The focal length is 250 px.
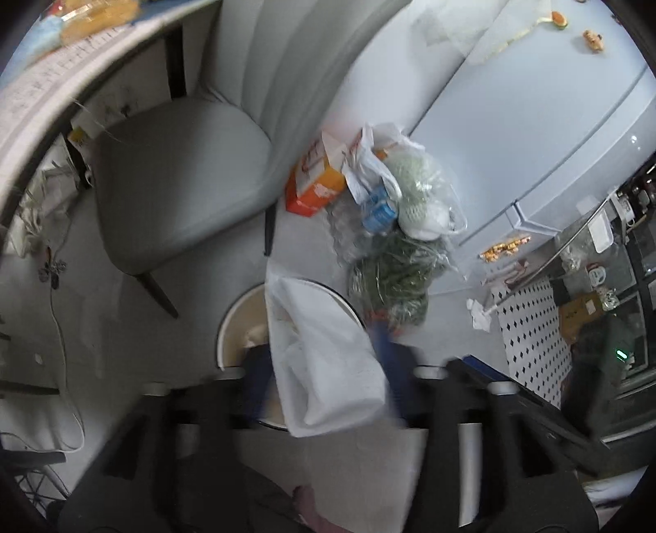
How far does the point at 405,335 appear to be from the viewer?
92.2cm

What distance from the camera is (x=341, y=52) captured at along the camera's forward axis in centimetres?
23.5

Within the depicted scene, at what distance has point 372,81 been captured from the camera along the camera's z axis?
2.157 feet

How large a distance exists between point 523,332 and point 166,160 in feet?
6.238

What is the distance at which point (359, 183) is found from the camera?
2.530ft

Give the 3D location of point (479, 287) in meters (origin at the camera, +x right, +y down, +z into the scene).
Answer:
(0.839, 0.136, 1.205)

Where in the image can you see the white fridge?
(533,123)

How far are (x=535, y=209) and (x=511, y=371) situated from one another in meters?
1.113

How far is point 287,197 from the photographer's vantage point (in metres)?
0.962

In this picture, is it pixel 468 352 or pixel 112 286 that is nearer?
pixel 112 286

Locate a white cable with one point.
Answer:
(63, 347)

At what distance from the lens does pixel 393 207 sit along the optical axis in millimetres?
681

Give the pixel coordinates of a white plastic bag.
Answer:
(323,361)

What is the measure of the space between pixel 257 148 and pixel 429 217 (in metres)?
0.464

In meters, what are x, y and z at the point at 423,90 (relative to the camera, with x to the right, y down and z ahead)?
(0.336, -0.604, 0.687)

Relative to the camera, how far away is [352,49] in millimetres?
232

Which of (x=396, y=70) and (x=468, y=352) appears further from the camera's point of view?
(x=468, y=352)

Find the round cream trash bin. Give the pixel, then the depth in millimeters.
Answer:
[229,324], 348 millimeters

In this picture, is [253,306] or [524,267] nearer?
[253,306]

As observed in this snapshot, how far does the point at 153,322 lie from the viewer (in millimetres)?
643

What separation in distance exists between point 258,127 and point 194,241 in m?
0.311
